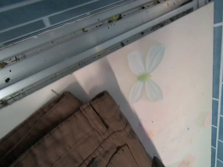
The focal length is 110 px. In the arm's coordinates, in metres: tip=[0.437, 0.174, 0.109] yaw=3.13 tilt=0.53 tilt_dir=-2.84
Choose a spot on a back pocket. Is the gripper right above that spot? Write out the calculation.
Back pocket: at (120, 162)
Spot straight below the gripper: (99, 123)
Gap right in the picture ≈ 0.034 m
Gap up in the picture ≈ -0.085 m
Picture right, in the arm's axes = (cos(yaw), sin(yaw)) = (cos(3.13), sin(3.13)) = (-1.000, 0.012)
Picture up, in the arm's axes = (-sin(yaw), cos(yaw)) = (-0.012, -1.000)
Move = gap right × picture right + gap up × picture up = 0.034 × (-1.000, 0.012) + (-0.085) × (-0.012, -1.000) = (-0.033, 0.085) m
Target = tip + move = (0.437, 0.174) + (-0.033, 0.085) = (0.404, 0.259) m
Distance to move = √((-0.033)² + 0.085²) = 0.091 m
Lined up (within 0.02 m)? 0.091 ≥ 0.02, so no
